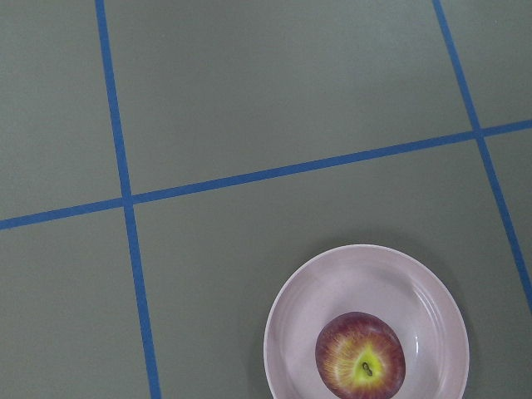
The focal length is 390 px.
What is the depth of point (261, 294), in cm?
40.4
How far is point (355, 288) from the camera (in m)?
0.404
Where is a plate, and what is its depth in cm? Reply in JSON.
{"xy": [376, 280], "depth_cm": 40.6}
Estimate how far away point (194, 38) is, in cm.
45.3
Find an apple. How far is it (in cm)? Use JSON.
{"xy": [361, 365], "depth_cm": 32.6}
